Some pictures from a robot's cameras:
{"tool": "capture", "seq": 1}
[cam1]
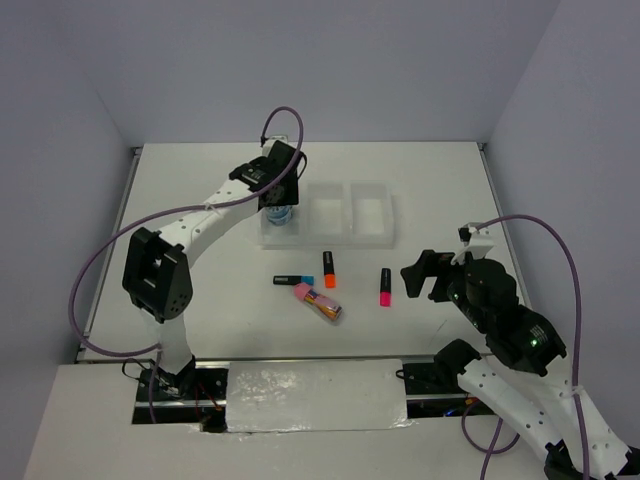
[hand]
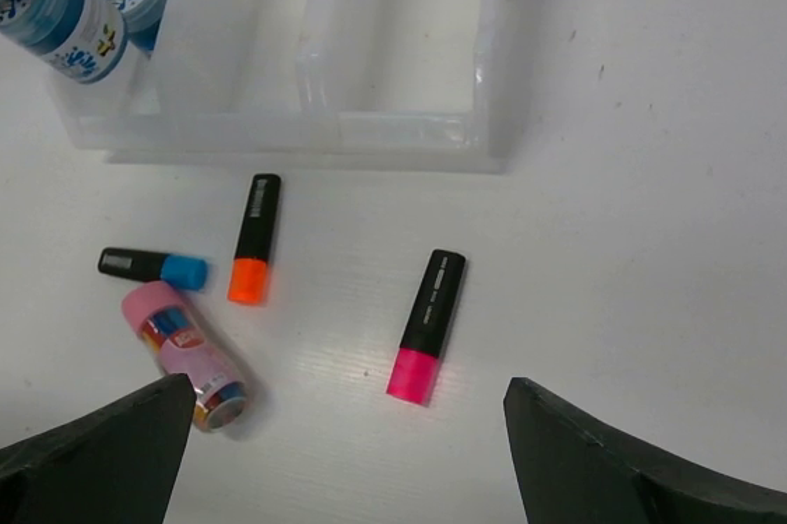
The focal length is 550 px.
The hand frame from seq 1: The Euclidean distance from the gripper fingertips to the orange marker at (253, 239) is 11 in.
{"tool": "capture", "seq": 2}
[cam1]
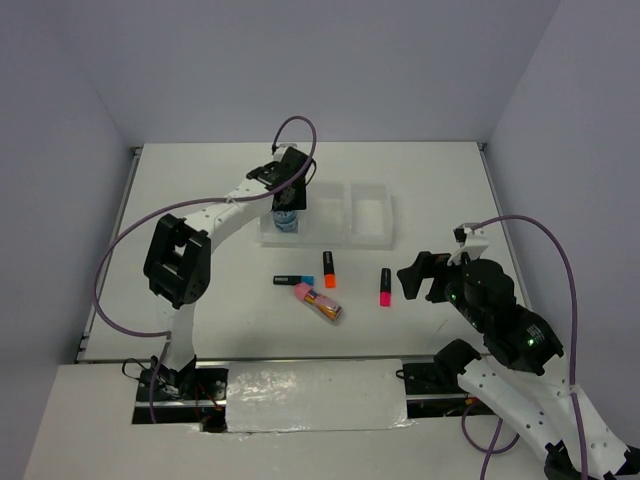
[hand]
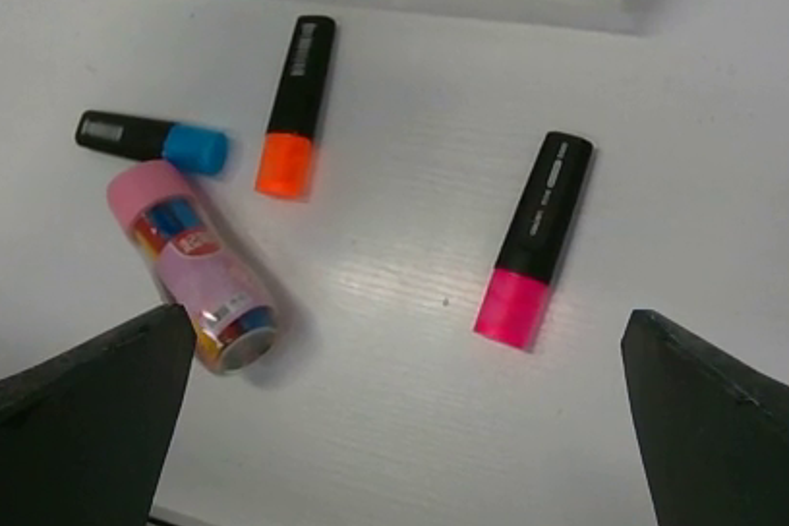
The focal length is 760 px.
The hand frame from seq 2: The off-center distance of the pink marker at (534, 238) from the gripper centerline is 2 in to the right.
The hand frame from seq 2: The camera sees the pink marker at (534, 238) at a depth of 14 in.
